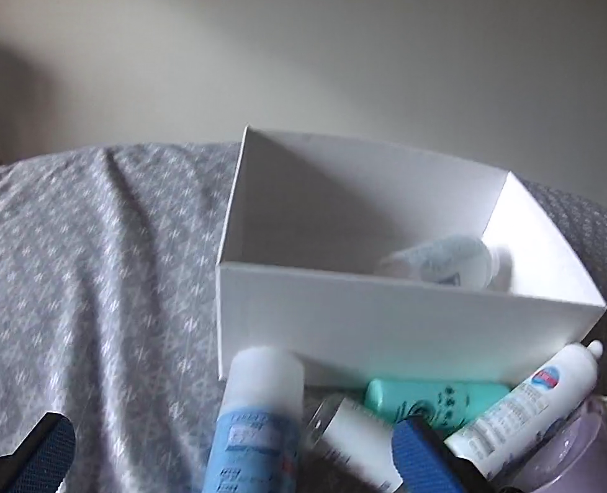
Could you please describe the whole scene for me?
An open white box sits on a grey patterned cloth in front of a plain wall, with a translucent bottle lying inside it. Several bottles and containers, including blue, green and white ones, are gathered in front of the box. The dark tips of a gripper are visible at the bottom of the picture.
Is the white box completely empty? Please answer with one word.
No
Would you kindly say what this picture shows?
It shows an open white box with a bottle inside, resting on a grey patterned cloth with several other bottles and containers in front of it.
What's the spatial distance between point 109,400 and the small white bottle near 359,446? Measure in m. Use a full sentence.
The 3D distance between point 109,400 and the small white bottle near 359,446 comes to 0.164 m.
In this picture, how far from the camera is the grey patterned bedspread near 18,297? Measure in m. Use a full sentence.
From the lens, the grey patterned bedspread near 18,297 is about 0.276 m away.
